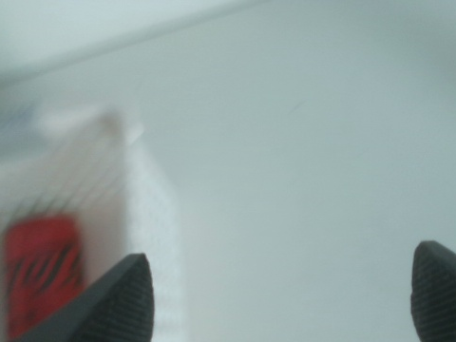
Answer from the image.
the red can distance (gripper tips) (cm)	29.2
